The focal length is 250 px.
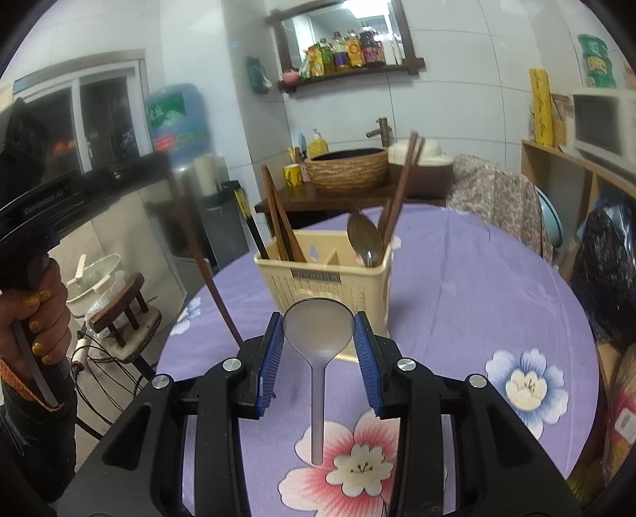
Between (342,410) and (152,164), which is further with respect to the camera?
(342,410)

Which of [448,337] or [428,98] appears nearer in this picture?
[448,337]

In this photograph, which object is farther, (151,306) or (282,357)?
(151,306)

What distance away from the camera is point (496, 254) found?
40.9 centimetres

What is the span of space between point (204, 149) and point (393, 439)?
3.931 feet

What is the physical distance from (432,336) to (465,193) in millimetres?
634

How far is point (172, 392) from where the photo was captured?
62mm

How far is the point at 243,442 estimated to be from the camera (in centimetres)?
21.4

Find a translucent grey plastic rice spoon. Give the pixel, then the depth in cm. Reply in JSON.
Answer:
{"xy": [318, 350], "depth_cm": 11.4}

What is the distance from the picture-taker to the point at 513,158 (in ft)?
2.87

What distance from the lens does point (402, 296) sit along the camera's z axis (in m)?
0.38

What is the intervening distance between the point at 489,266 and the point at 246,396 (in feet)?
1.56

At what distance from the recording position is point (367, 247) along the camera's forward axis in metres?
0.24

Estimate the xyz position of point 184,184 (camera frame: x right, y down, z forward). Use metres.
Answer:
(-0.547, -0.294, 0.857)

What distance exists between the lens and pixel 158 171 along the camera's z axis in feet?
0.42

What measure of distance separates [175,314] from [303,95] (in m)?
1.40

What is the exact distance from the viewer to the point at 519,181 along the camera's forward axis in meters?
0.59

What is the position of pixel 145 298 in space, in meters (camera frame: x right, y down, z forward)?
(-0.869, 0.207, 0.992)

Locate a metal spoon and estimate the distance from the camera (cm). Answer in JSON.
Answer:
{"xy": [363, 239], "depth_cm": 23.6}

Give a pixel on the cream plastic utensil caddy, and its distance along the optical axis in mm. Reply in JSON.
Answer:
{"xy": [323, 280], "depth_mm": 236}
